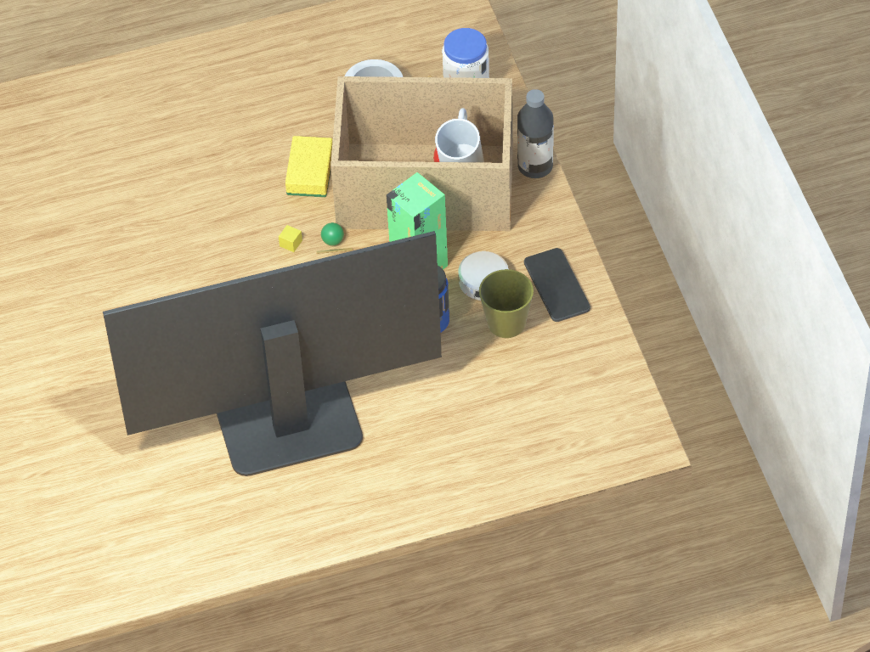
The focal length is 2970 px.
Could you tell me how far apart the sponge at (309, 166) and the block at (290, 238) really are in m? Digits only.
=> 0.16
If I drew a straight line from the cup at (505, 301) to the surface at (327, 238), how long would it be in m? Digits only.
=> 0.33
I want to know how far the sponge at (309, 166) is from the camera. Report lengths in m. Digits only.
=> 5.16
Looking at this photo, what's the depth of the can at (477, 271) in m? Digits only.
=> 5.01
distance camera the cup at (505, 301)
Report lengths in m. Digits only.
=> 4.99
